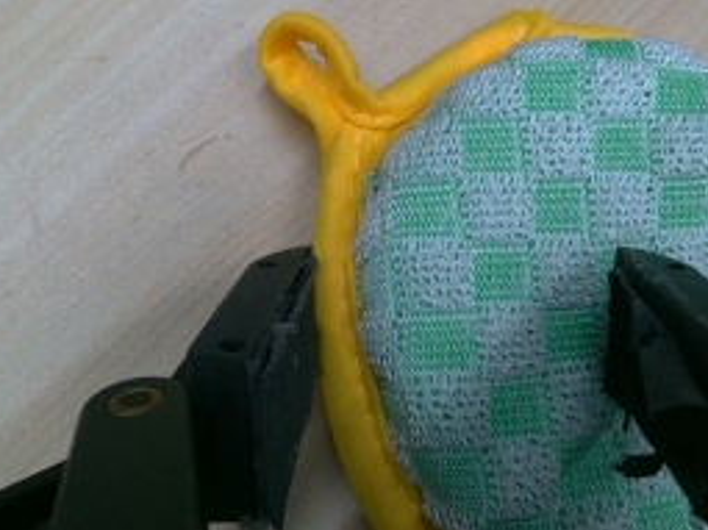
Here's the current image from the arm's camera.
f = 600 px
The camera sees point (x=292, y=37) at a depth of 4.7 inches.
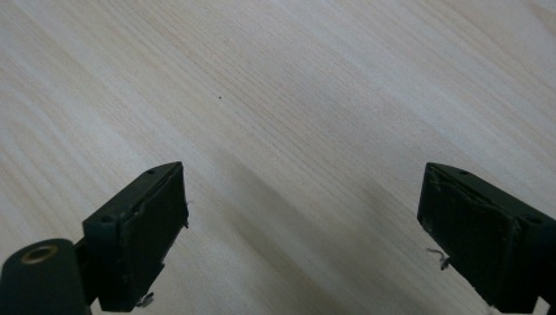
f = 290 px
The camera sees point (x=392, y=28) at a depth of 5.0 inches.
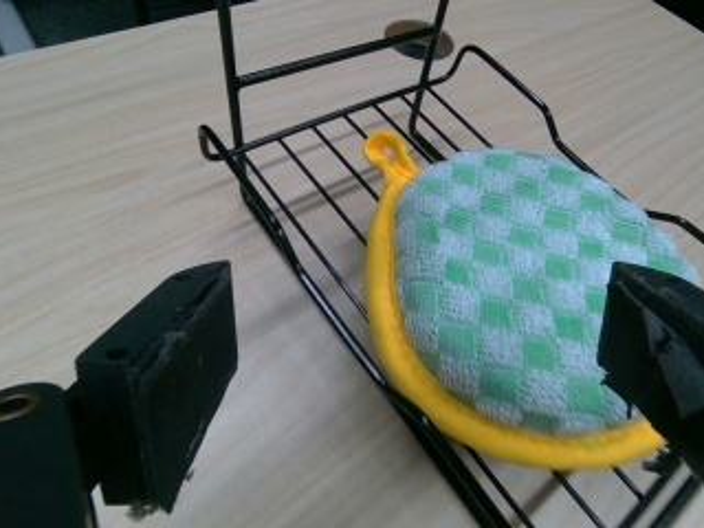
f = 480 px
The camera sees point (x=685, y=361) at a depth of 2.8 inches.
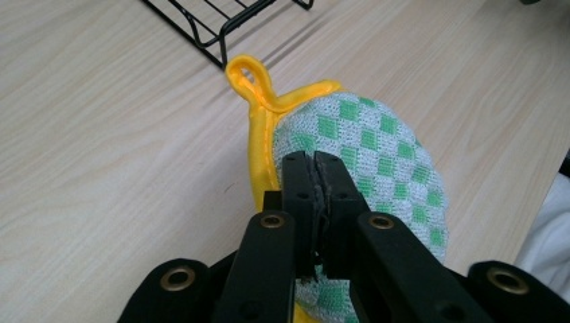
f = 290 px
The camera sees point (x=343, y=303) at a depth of 3.8 inches.
